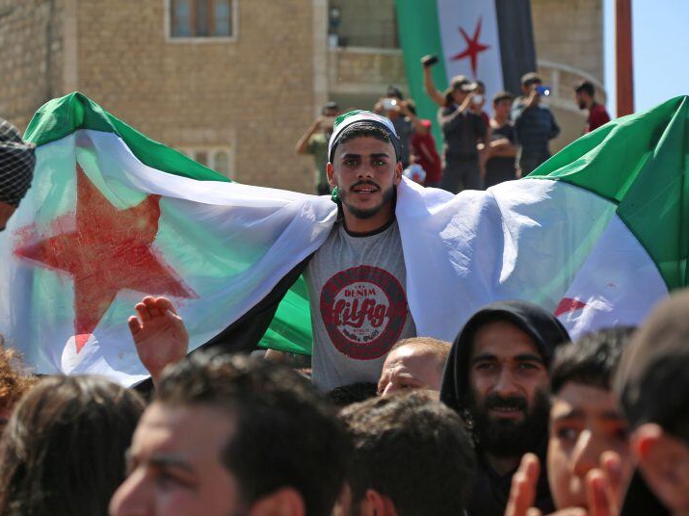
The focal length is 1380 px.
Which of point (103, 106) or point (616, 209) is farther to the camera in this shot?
point (103, 106)

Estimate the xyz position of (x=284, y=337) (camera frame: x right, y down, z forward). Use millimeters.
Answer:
(-279, 371, 6446)

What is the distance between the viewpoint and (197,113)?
26511mm

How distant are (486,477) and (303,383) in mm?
1434

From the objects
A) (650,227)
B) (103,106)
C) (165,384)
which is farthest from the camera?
(103,106)

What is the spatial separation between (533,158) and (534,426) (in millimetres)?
8445

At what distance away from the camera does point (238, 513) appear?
2382 millimetres

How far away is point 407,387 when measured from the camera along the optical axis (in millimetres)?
4546

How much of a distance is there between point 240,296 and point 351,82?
2107cm

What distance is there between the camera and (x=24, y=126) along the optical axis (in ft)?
87.8

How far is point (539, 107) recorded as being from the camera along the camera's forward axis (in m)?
12.6

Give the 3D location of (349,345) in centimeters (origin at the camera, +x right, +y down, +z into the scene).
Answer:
(2, 35, 560)

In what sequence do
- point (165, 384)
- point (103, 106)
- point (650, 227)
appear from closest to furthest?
point (165, 384)
point (650, 227)
point (103, 106)

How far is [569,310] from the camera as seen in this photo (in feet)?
17.8

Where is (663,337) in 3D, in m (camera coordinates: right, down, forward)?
(0.43, 0.11, 1.85)

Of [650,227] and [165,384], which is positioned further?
[650,227]

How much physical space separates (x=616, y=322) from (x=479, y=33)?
56.5ft

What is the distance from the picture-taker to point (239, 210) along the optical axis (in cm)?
620

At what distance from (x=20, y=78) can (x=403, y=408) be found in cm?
2525

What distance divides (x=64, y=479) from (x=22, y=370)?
208 centimetres

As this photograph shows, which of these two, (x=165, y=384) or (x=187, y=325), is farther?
(x=187, y=325)

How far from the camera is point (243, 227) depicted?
242 inches

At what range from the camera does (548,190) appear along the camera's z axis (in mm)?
5934
